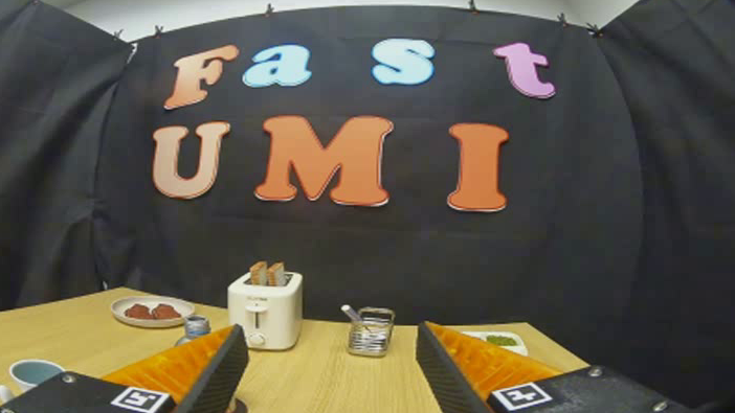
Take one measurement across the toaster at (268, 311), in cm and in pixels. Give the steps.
Actual size ≈ 14.1 cm
Opposite edges: (229, 311), (302, 311)
Size in pixels = 302 - 229 = 73 px
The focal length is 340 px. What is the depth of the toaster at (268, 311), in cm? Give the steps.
Depth = focal length · actual size / size in pixels = 340 · 14.1 / 73 = 65.7 cm
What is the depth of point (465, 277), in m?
0.836
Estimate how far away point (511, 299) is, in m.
0.808
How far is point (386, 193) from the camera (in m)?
0.877
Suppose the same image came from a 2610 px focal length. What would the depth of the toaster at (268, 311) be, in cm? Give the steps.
Depth = focal length · actual size / size in pixels = 2610 · 14.1 / 73 = 504.1 cm
